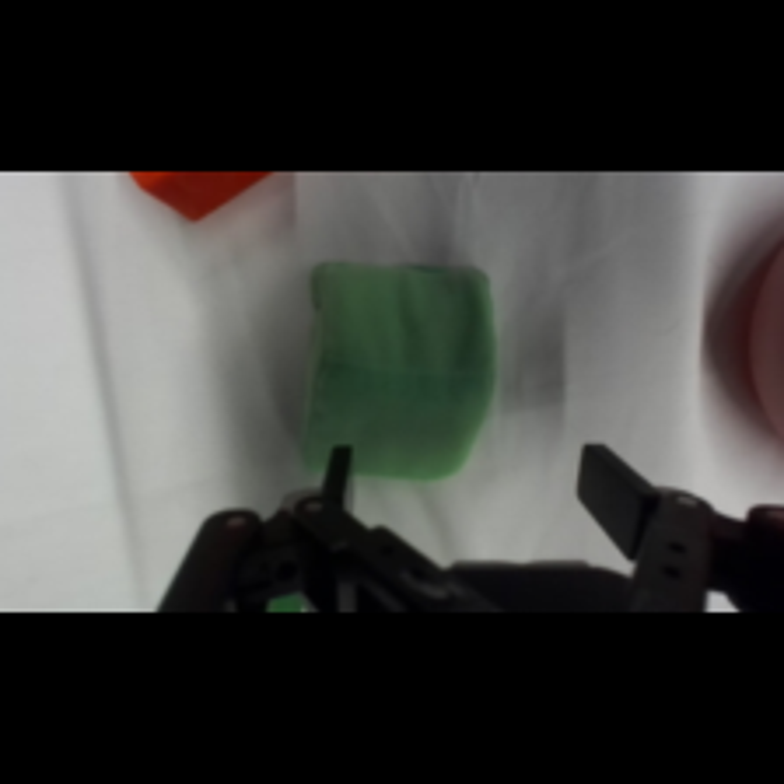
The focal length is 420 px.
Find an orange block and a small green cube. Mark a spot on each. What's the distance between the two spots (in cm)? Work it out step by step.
Orange block: at (194, 194), depth ≈ 16.4 cm
Small green cube: at (404, 358), depth ≈ 16.5 cm
Difference in the image plane ≈ 10.3 cm
Depth difference = 16.5 - 16.4 = 0.1 cm
Straight-line distance = √(difference in the image plane² + depth difference²) = √(10.3² + 0.1²) = 10.3 cm
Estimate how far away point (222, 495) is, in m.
0.203
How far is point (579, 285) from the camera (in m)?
0.205
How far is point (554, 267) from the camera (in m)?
0.203
